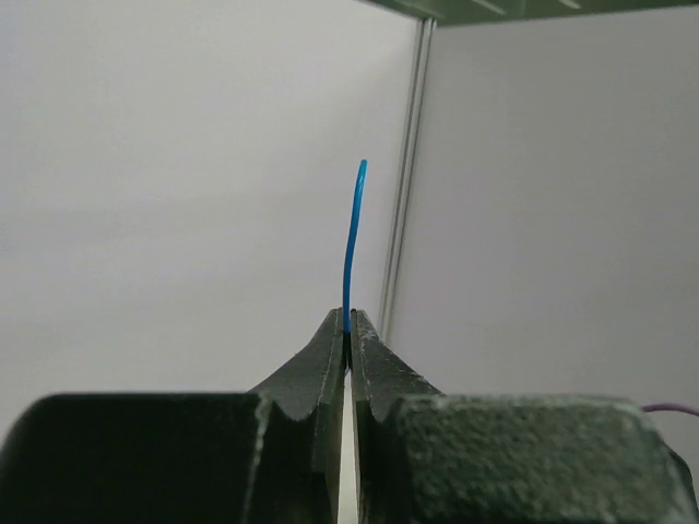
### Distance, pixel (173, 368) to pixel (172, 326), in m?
0.084 m

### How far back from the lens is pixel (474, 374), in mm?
1041 mm

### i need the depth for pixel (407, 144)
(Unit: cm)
101.6 cm

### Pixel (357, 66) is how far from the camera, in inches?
33.0 in

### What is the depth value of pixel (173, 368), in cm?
77.7 cm

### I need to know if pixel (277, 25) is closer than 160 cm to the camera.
Yes

